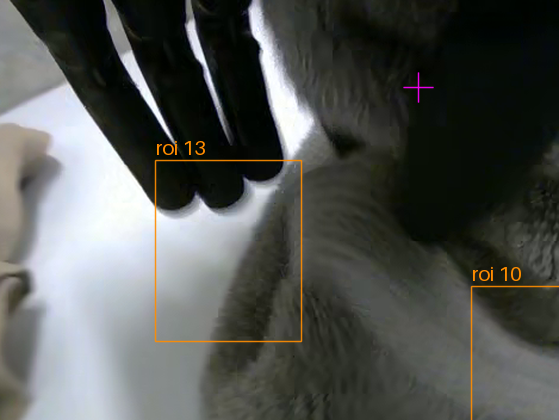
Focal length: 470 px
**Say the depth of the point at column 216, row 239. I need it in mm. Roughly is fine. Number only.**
216

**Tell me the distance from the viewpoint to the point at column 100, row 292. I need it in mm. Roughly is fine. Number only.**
209

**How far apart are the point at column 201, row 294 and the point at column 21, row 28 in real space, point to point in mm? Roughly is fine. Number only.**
502

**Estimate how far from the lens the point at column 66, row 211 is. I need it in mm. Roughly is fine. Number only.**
282

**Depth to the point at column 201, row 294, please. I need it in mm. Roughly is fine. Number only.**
189

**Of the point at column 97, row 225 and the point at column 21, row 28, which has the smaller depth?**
point at column 97, row 225

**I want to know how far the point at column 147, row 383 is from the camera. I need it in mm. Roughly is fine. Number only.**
162

